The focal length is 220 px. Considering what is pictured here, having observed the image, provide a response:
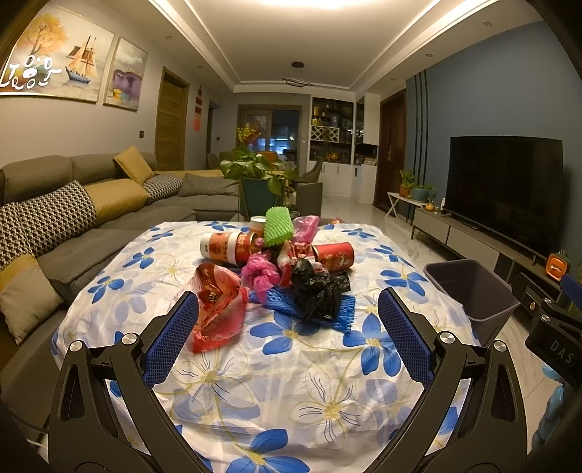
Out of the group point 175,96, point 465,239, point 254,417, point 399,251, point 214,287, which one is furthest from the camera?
point 175,96

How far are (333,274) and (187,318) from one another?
35.2cm

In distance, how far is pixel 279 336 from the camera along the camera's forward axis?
0.910ft

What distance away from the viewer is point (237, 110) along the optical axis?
4.70m

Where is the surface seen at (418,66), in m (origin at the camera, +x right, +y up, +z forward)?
(1.868, 2.420, 2.119)

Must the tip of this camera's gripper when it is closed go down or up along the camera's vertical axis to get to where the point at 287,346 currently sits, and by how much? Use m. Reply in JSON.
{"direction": "down", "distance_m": 0.112}

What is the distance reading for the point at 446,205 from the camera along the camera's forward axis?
1.98 meters

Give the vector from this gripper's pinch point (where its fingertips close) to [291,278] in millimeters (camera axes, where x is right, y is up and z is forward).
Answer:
(2, -27, 169)

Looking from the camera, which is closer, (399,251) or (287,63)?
(399,251)

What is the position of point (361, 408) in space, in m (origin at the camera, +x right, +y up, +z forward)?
(0.082, -0.202, 0.187)

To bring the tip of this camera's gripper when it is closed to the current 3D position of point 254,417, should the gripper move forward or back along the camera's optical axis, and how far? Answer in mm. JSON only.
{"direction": "forward", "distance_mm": 46}

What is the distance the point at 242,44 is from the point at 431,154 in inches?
126.79

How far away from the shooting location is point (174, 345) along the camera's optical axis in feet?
0.25

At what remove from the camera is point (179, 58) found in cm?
226.7

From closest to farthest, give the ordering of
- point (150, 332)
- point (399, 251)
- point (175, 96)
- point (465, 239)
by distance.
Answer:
point (150, 332), point (399, 251), point (465, 239), point (175, 96)

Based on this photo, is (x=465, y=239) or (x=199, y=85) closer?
(x=465, y=239)

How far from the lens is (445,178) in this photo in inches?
85.88

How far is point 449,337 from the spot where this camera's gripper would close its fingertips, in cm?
9.2

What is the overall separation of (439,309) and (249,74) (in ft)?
16.37

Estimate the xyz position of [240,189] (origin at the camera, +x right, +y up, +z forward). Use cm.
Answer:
(-18.5, 16.4, 80.8)

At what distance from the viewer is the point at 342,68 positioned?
318.8cm

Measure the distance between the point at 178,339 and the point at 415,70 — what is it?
12.781 ft

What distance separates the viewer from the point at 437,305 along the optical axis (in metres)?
0.31

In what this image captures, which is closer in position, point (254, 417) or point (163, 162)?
point (254, 417)

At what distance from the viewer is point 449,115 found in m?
1.91

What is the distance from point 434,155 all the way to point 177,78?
151.65 inches

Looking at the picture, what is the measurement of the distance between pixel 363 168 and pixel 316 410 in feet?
15.69
